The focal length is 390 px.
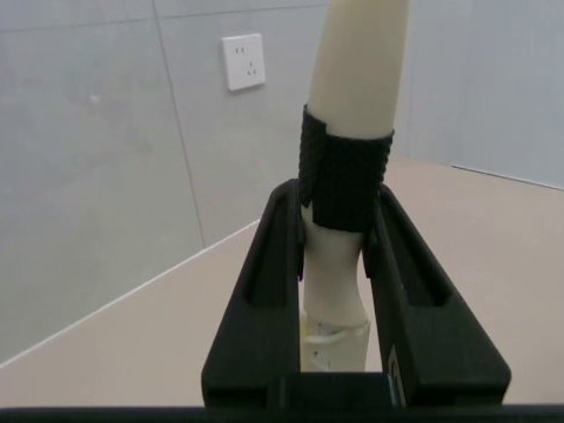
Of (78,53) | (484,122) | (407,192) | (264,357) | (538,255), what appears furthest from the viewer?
(484,122)

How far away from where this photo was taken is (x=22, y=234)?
448mm

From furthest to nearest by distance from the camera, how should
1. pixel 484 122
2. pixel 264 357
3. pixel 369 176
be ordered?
1. pixel 484 122
2. pixel 369 176
3. pixel 264 357

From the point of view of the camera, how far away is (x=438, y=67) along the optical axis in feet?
3.933

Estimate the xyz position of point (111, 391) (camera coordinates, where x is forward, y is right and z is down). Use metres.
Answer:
(0.442, -0.195, 0.206)

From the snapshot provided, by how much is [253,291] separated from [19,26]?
44.6 centimetres

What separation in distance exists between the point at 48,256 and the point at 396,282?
1.646ft

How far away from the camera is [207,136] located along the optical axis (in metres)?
0.578

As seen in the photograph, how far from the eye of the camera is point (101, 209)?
503 mm

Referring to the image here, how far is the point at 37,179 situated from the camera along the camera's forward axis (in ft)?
1.447

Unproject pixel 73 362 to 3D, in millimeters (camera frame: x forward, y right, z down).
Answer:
(483, -259, 188)

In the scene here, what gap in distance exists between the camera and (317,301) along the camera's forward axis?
0.117 metres

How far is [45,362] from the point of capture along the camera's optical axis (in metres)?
0.486

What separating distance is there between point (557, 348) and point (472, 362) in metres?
0.505

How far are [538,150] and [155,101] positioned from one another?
161.7cm

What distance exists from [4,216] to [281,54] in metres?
0.446

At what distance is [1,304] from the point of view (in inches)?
17.90

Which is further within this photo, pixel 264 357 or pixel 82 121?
pixel 82 121

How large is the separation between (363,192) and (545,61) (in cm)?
171.7

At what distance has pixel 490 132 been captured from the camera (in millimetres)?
1572

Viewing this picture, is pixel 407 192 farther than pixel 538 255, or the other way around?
pixel 407 192

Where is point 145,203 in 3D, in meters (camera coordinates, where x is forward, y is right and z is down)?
(0.541, -0.190, -0.010)

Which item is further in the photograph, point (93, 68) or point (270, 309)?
point (93, 68)
